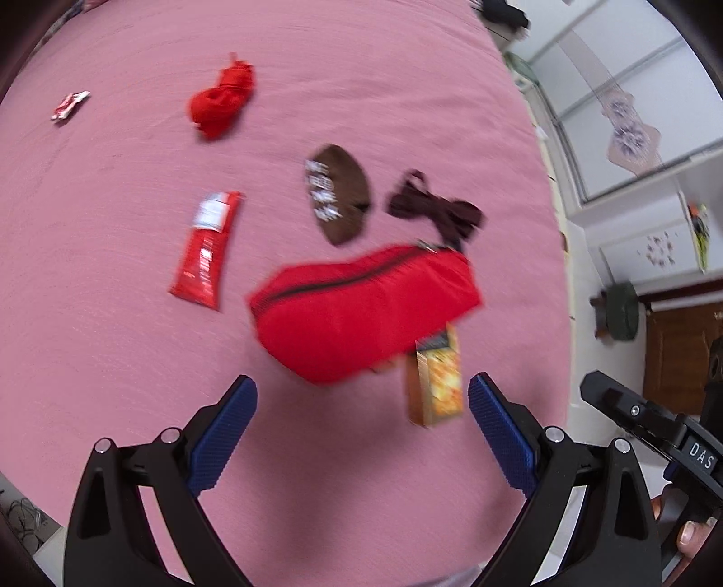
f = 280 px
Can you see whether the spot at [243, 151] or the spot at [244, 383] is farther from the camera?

spot at [243, 151]

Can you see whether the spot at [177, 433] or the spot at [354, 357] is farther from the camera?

spot at [354, 357]

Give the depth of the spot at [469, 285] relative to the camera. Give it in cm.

22.2

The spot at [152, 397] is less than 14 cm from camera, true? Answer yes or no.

no

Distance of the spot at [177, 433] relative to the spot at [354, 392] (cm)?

17.9

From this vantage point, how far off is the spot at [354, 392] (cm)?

23.2

